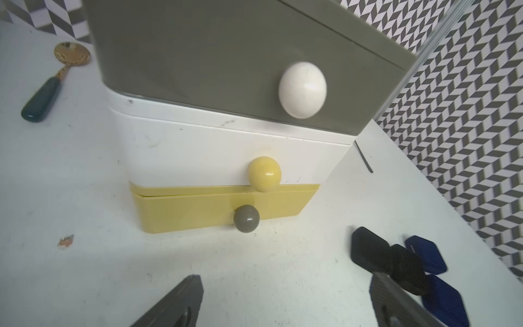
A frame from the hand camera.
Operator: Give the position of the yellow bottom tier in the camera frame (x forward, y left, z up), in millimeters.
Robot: (171, 99, -30)
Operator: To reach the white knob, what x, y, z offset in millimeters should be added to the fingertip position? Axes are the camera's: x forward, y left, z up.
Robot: (16, -15, 98)
